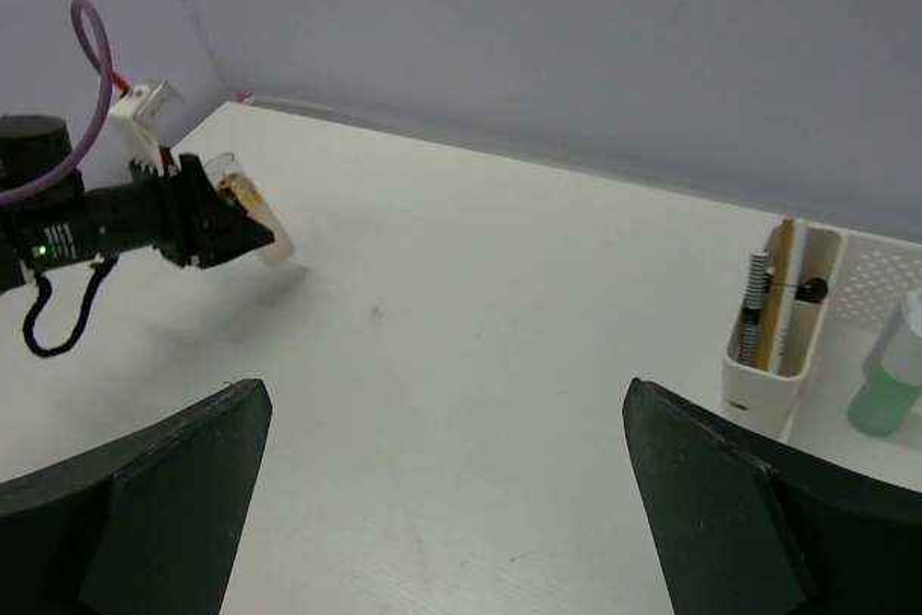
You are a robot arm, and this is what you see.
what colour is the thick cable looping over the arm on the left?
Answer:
The cable is purple.
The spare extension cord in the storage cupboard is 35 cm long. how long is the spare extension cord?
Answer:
35 cm
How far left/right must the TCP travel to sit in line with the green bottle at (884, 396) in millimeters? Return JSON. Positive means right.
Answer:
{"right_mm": 297}
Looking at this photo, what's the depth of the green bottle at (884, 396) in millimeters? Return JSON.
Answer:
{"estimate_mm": 397}
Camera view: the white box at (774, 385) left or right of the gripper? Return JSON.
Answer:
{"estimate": "right"}
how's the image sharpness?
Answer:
a bit soft and grainy
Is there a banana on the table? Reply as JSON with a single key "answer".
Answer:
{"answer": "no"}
